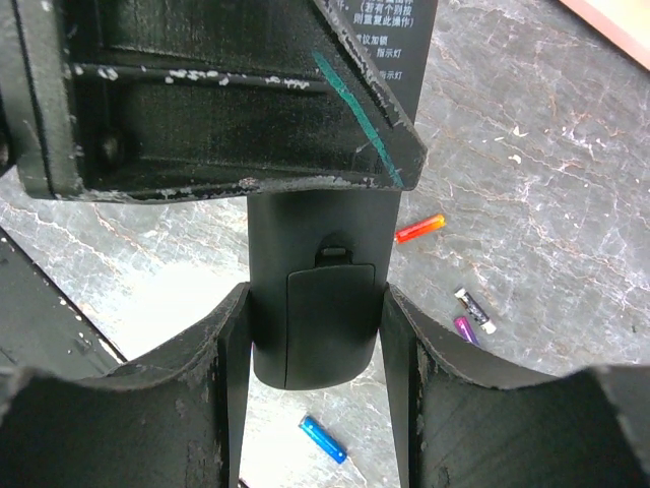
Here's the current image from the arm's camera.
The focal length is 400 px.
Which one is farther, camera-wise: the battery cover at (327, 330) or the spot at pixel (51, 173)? the battery cover at (327, 330)
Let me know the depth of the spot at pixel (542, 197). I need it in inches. roughly 13.3in
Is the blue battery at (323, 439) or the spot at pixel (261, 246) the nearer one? the spot at pixel (261, 246)
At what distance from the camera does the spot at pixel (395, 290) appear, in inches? roughly 5.4in
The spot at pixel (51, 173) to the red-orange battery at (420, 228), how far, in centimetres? roughly 28.8cm
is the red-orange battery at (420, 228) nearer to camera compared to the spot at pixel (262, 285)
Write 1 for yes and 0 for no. 0
